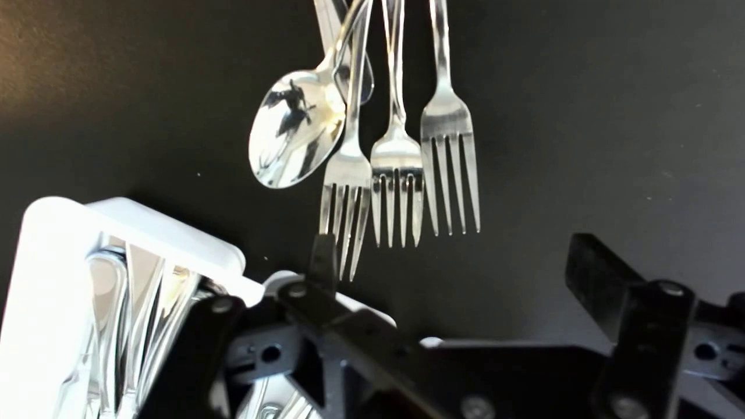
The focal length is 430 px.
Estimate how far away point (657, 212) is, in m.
0.216
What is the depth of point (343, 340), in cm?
8.9
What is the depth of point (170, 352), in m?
0.091
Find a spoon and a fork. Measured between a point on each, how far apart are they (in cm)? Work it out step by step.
Spoon: at (298, 123), depth: about 20.1 cm
Fork: at (446, 115), depth: about 20.4 cm
Gap in the image plane: about 7.0 cm
Depth gap = 20.4 - 20.1 = 0.3 cm
Straight-line distance = sqrt(gap in the image plane^2 + depth gap^2) = sqrt(7.0^2 + 0.3^2) = 7.0 cm
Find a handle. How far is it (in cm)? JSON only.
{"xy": [443, 66], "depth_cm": 19.3}
